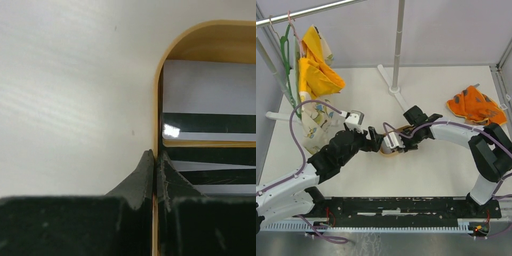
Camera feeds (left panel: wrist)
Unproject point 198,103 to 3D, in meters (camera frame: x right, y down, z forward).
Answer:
(0.048, -0.016, 0.150)

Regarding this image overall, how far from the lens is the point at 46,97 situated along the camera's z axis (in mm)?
170

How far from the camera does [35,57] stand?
0.165 meters

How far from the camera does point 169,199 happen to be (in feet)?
0.234

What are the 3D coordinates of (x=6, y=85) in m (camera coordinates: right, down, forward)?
(-0.082, -0.029, 0.168)

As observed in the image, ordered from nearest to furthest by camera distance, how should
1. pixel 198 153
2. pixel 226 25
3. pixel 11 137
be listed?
pixel 226 25 → pixel 198 153 → pixel 11 137

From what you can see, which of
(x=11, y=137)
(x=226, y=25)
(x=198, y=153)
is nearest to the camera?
(x=226, y=25)

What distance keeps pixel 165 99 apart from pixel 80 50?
68 mm

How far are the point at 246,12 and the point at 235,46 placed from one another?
0.107 ft

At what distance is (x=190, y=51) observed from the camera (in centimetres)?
15.6

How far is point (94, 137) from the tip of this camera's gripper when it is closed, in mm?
51

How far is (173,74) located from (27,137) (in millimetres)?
112

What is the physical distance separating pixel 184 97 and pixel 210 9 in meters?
0.069

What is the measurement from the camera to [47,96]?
0.556 feet

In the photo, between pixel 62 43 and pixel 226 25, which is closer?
pixel 226 25

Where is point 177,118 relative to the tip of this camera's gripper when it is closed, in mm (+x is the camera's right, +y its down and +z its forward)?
(15, -23, 2)

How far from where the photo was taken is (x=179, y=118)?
0.150 meters

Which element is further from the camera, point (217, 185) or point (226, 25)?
point (217, 185)

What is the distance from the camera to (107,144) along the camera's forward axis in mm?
175

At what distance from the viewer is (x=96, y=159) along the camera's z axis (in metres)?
0.177

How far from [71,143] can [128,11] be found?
4.00 inches

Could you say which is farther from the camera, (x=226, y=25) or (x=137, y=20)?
(x=137, y=20)

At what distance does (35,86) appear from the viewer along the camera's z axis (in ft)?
0.552

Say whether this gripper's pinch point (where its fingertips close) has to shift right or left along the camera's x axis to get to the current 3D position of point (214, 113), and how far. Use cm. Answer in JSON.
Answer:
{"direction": "right", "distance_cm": 4.0}

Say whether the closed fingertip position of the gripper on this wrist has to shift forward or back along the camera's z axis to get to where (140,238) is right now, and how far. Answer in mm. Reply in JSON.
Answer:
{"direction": "back", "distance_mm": 93}

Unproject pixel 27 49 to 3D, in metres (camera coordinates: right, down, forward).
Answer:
(-0.066, -0.052, 0.164)

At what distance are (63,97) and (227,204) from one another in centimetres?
15.4
